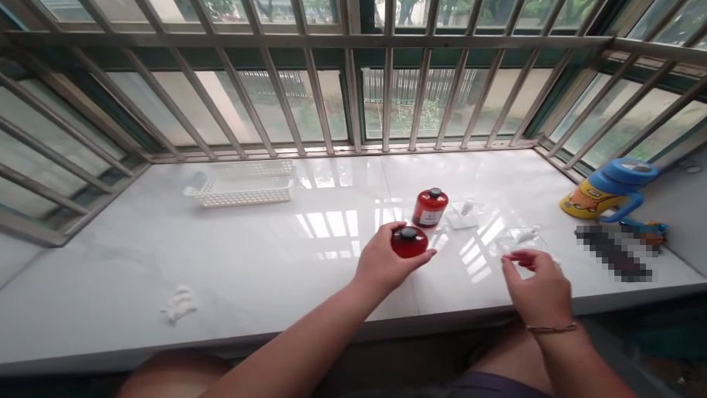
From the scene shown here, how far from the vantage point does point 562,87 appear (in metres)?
0.704

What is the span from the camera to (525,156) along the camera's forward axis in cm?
81.0

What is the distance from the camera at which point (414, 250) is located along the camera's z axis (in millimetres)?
380

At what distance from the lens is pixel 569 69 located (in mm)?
668

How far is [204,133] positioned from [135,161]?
203.4cm

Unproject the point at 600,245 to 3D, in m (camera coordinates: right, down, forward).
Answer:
(0.628, 0.158, 0.524)

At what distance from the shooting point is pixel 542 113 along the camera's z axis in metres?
0.785

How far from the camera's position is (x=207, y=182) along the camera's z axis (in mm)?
754

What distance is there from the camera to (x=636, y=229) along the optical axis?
0.518 meters

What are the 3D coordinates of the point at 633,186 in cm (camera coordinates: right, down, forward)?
(61.5, -3.6, 44.3)

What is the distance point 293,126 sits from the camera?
776mm

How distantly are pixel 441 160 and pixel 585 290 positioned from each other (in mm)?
662

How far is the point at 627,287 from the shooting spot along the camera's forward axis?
42.9cm

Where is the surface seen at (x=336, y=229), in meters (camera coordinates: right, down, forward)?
(-0.091, 0.239, 1.444)

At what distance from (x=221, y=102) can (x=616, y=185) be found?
2.459 m

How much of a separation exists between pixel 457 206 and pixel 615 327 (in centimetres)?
104.4

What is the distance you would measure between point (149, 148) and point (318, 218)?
75.8cm
